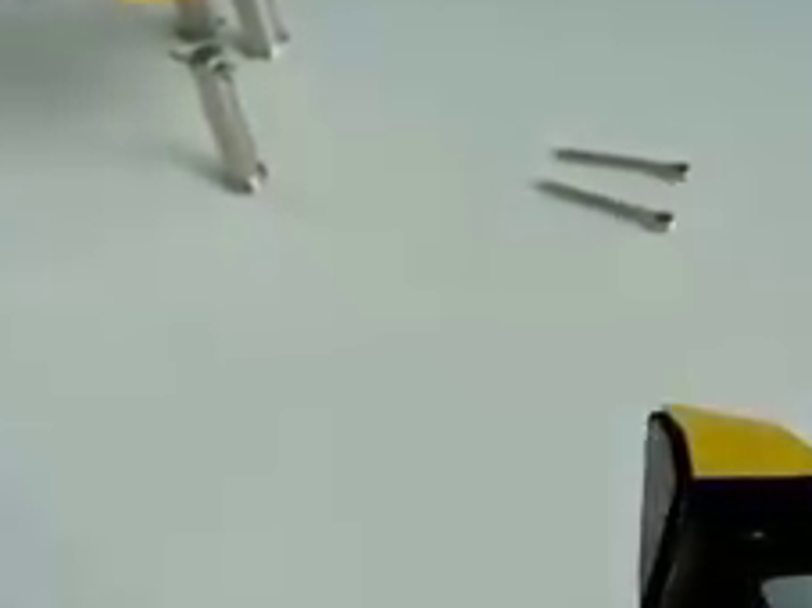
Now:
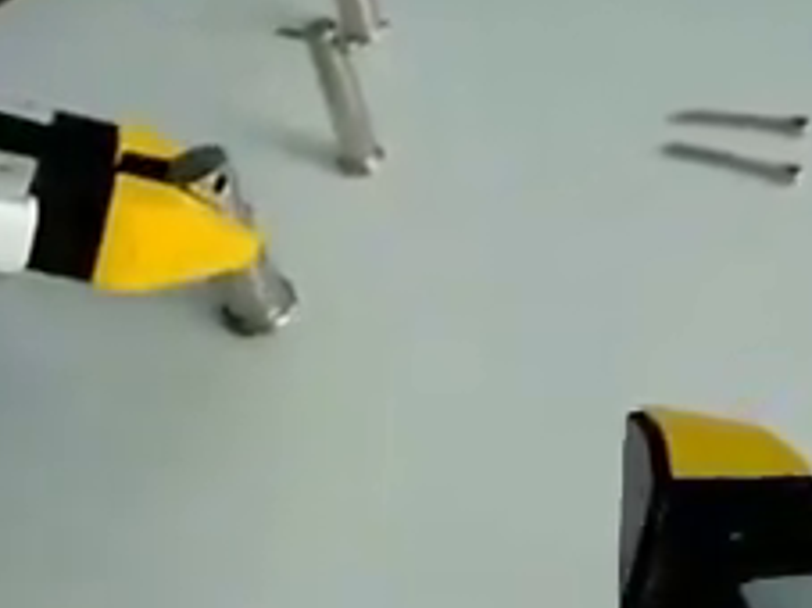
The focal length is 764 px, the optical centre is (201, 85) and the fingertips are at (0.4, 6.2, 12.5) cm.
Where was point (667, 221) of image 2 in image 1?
[531, 261]
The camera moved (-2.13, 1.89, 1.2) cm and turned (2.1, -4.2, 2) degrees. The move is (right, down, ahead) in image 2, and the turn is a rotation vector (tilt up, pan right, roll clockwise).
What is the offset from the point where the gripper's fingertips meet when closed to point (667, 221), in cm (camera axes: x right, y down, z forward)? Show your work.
In image 1: (531, 261)
Lens distortion: too large to triangulate
Depth by eye ≈ 21.0 cm
Right of the camera ≈ 14.9 cm
Down from the camera ≈ 4.4 cm
From the fingertips = (right, down, depth) − fingertips = (14.9, 4.4, 21.0) − (0.4, 6.2, 12.5) = (14.5, -1.8, 8.5) cm
Would closing now pinch that exact spot? no
